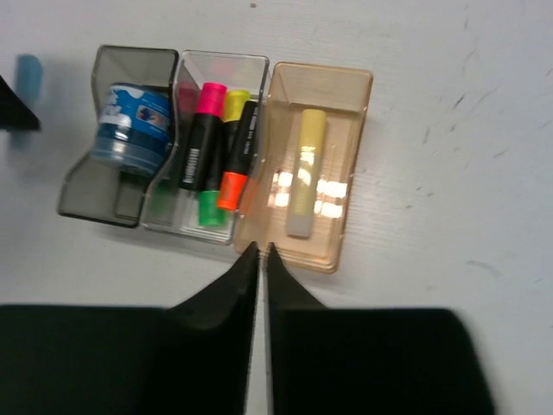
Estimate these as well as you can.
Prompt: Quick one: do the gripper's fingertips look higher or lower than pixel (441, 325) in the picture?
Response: In the picture, the gripper's fingertips appear higher than pixel (441, 325).

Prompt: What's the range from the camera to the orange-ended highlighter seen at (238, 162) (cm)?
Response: Somewhere near 30.3 cm.

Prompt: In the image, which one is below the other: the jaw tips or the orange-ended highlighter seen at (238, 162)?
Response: In the image, the jaw tips are below the orange-ended highlighter seen at (238, 162).

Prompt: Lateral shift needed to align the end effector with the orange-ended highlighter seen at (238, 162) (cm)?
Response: Just about 2.9 cm to the left.

